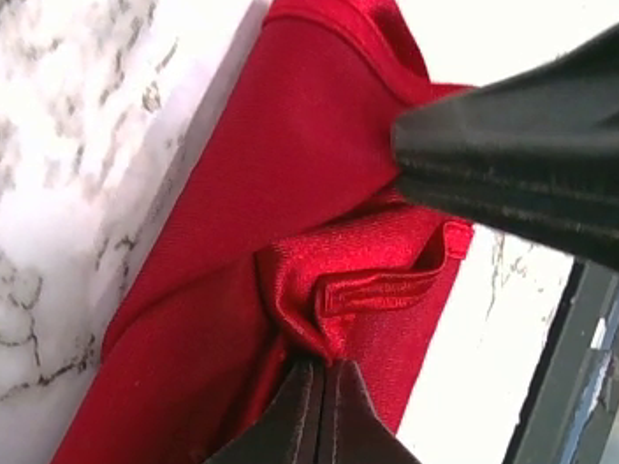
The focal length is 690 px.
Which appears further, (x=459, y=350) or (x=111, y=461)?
(x=459, y=350)

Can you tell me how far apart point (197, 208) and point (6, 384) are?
0.041m

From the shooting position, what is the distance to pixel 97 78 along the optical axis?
109 millimetres

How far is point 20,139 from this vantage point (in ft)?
0.333

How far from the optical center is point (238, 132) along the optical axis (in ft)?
0.402

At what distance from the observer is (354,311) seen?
0.150 m

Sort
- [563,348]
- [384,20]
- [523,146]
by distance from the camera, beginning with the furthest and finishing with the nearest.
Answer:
[563,348], [384,20], [523,146]

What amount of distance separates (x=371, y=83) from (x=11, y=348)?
79 mm

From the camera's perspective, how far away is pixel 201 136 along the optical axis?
126 mm

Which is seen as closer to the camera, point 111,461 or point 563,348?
point 111,461

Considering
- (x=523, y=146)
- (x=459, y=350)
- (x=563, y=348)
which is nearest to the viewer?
(x=523, y=146)

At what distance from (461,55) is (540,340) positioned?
13.8cm

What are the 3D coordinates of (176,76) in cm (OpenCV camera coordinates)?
(-2.2, -2.6, 12.0)

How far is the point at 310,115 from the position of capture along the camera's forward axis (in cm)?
12.7

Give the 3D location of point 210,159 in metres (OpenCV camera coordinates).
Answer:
(-0.017, -0.012, 0.121)

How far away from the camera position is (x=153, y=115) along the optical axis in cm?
11.7

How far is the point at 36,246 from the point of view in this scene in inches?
4.17

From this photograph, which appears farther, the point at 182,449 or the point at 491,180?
the point at 182,449

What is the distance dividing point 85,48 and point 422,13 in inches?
3.58

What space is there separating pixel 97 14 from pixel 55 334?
0.162ft

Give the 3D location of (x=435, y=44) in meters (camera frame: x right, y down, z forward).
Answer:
(0.032, -0.047, 0.176)

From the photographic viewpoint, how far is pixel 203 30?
12.2 cm

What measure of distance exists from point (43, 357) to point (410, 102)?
0.083 m
